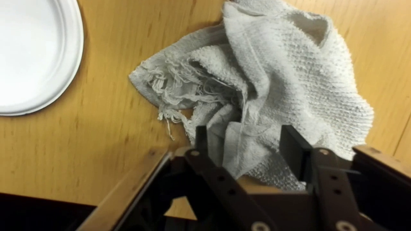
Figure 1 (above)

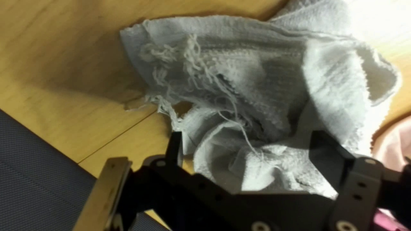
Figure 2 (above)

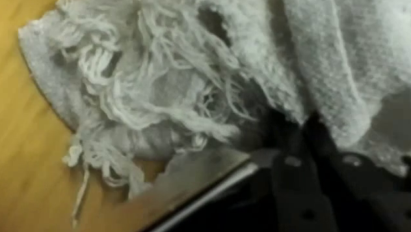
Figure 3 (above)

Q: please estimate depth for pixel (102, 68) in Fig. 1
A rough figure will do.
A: About 241 millimeters.
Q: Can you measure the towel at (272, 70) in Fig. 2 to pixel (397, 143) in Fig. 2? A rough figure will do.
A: approx 159 millimeters
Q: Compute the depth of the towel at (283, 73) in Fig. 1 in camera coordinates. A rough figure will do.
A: 193 millimeters or so.
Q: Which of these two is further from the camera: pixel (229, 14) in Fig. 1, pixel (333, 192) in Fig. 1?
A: Pixel (229, 14) in Fig. 1, by depth.
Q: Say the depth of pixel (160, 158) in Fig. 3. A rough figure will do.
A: It's 175 millimeters away.
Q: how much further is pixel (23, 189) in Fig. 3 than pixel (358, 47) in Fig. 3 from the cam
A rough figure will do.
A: My estimate is 50 millimeters.
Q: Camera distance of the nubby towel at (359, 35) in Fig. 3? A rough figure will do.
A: Around 137 millimeters.
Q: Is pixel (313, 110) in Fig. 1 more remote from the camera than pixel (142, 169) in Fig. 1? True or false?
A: true
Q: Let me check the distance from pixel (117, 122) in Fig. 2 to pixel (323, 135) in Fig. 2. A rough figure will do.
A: Approximately 175 millimeters.
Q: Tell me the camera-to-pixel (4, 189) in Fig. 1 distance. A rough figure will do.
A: Looks like 275 millimeters.
